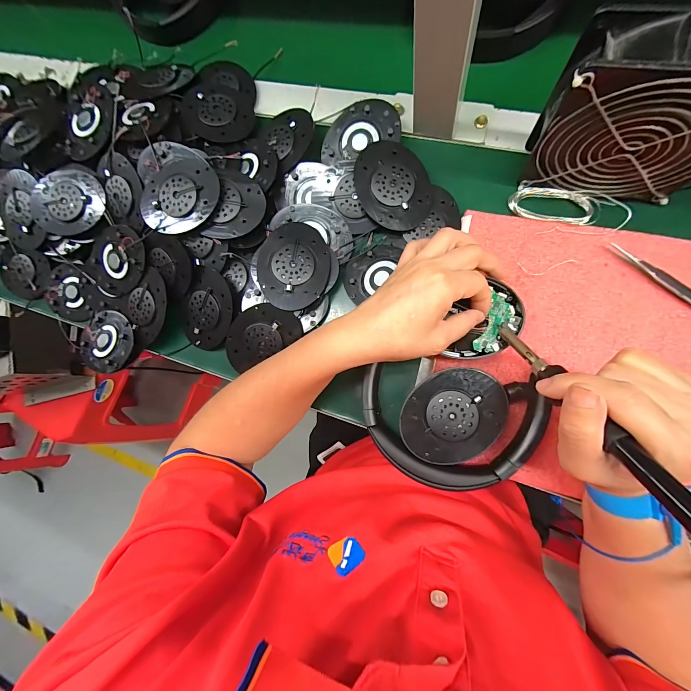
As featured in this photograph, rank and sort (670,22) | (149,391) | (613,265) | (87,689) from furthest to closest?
(149,391) → (613,265) → (670,22) → (87,689)

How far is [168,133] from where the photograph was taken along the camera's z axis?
339 millimetres

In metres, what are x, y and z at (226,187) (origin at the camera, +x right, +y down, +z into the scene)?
(-0.119, -0.158, 0.317)

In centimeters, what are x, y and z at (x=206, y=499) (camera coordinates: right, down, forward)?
(-10.7, 11.9, 24.4)

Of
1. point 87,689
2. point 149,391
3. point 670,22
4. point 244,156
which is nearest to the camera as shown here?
point 87,689

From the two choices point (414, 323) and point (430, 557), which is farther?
point (430, 557)

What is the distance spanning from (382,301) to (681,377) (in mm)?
179

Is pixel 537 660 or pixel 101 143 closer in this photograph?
pixel 537 660

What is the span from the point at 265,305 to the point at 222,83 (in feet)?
0.890

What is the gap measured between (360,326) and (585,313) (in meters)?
0.202

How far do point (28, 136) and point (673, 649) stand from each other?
74.3 centimetres

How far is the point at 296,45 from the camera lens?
1.261ft

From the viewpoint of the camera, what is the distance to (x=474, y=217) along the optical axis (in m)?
0.300

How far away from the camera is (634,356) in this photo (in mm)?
184

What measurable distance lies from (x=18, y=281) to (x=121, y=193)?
0.674ft

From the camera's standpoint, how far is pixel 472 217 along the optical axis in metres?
0.301

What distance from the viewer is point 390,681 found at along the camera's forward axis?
15.2 centimetres

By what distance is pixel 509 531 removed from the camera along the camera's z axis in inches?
13.86

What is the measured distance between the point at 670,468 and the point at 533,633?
161 millimetres

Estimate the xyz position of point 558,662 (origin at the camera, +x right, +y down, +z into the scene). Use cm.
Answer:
(14.1, 20.9, 20.9)

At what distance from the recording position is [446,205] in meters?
0.309

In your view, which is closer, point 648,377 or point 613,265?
point 648,377

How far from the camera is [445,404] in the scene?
264 millimetres
